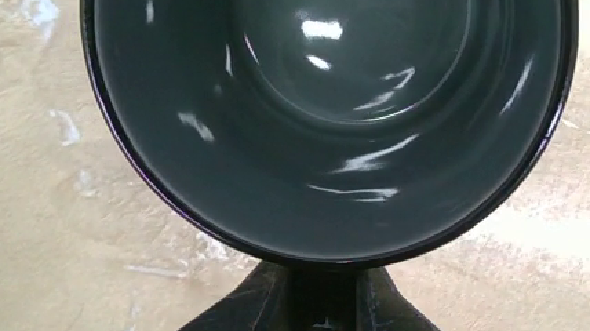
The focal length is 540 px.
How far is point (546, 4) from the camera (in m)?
0.095
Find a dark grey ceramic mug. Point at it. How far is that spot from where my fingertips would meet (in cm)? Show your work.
Where the fingertips would meet: at (326, 257), depth ≈ 14.8 cm
Dark grey ceramic mug: at (330, 19), depth ≈ 12.4 cm
Ahead = object depth − fingertip depth = 12.4 − 14.8 = -2.4 cm
Right of the fingertips ≈ 0.2 cm
Down from the fingertips ≈ -5.9 cm
Total distance = √(ahead² + right² + down²) = √((-2.4)² + 0.2² + (-5.9)²) = 6.4 cm
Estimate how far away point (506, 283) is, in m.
0.210
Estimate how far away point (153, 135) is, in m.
0.103
